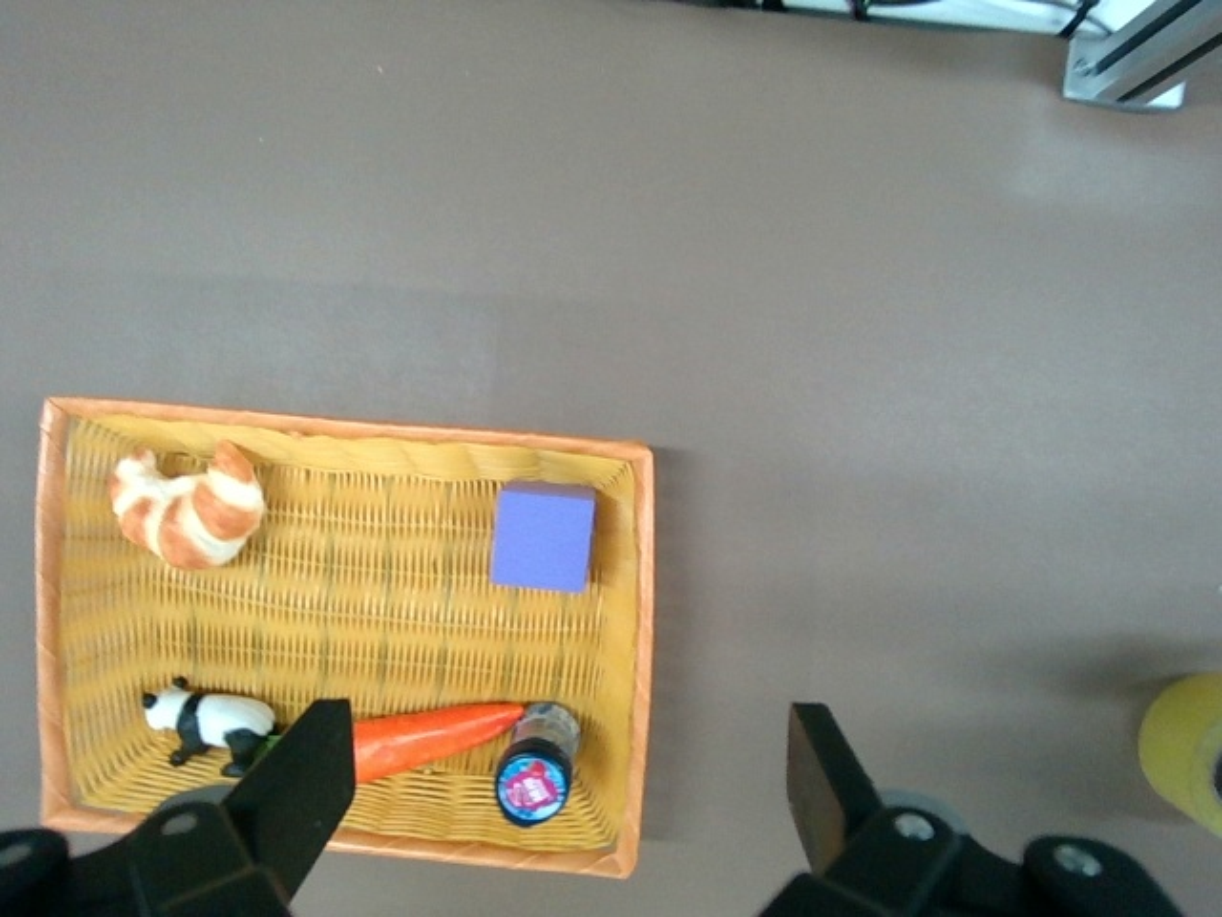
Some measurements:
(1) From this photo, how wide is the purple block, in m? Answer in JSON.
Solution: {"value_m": 0.060}
